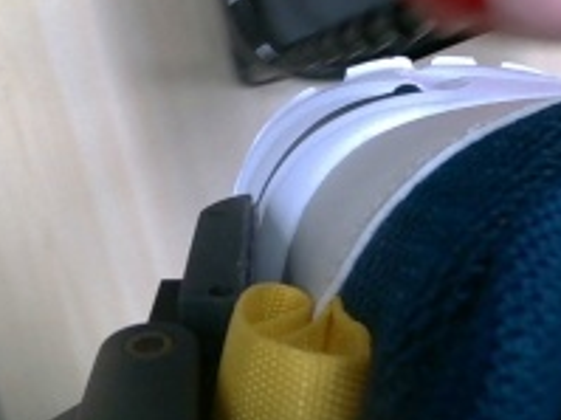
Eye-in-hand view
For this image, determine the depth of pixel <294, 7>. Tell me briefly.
Depth: 35.1 centimeters.
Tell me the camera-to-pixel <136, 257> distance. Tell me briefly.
Roughly 46.2 centimeters from the viewpoint.
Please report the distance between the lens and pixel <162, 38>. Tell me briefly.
Pixel <162, 38> sits about 44.2 centimeters away.
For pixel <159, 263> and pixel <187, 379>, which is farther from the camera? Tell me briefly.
Pixel <159, 263> is the more distant one.
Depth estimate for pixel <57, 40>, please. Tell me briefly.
Somewhere near 42.6 centimeters.
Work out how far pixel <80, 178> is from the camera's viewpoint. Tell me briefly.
Its depth is about 44.4 centimeters.
